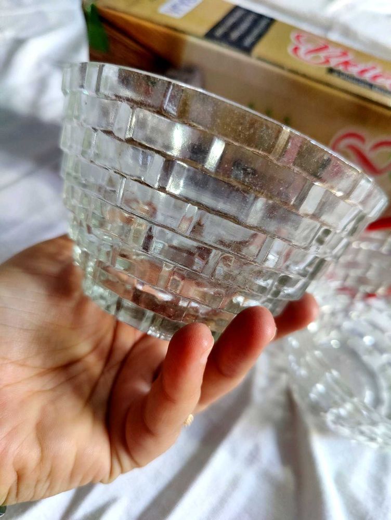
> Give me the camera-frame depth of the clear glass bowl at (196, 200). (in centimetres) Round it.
24 centimetres
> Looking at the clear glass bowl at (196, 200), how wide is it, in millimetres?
110 millimetres
